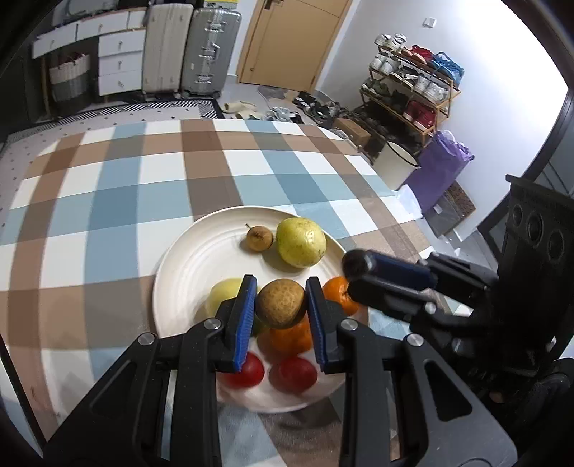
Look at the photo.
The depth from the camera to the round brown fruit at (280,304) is 106mm.
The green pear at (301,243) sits 199mm from the camera.
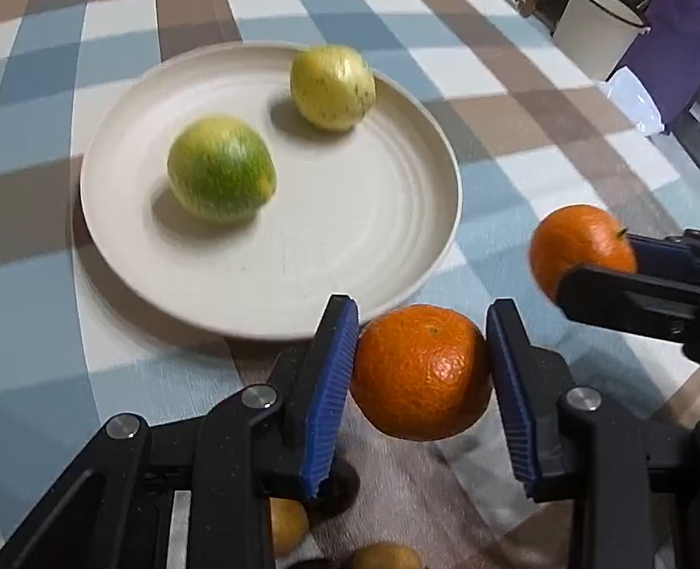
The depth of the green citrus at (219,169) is 189mm.
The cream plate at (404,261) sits 226mm from the camera.
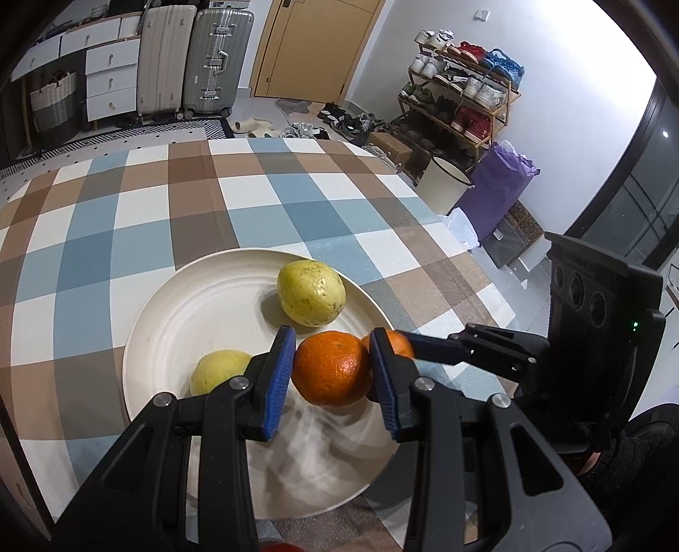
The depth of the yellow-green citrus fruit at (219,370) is 117mm.
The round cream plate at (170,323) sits 157mm from the camera.
